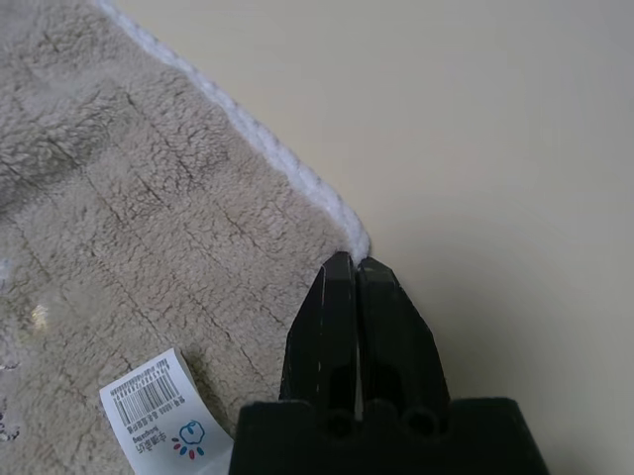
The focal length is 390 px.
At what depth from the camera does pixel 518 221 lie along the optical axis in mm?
143

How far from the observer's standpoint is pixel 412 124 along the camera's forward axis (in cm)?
14.9

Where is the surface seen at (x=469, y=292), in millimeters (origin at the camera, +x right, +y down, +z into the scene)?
(53, 18, 133)

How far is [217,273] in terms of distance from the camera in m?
0.123

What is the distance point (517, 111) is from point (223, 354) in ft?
0.477

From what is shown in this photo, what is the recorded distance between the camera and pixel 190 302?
119 millimetres

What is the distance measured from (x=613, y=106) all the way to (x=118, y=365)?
211 mm

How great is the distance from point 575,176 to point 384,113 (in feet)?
0.258

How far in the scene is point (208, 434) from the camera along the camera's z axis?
107mm

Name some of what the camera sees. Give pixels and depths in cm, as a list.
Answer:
- small tag (158,405): 10.6 cm

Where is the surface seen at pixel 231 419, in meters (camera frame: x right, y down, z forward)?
(-0.023, 0.051, 0.110)

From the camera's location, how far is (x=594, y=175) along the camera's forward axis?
15.2 centimetres

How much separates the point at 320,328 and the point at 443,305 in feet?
0.193

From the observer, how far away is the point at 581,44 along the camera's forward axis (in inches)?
6.74

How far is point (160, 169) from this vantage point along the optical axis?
13.2 centimetres
